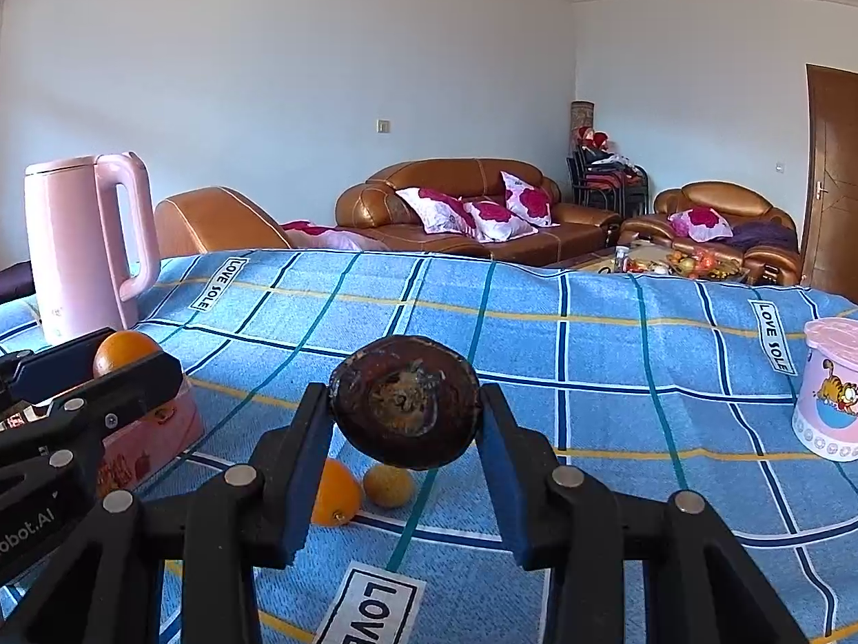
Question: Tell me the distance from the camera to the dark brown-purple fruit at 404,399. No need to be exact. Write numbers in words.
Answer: one hundred five millimetres

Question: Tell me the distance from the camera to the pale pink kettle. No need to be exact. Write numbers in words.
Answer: three hundred eighty-two millimetres

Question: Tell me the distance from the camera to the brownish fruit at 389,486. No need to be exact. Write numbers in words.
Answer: two hundred three millimetres

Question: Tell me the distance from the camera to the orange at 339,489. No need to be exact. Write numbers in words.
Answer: one hundred ninety millimetres

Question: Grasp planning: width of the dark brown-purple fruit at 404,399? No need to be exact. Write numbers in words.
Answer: thirty-nine millimetres

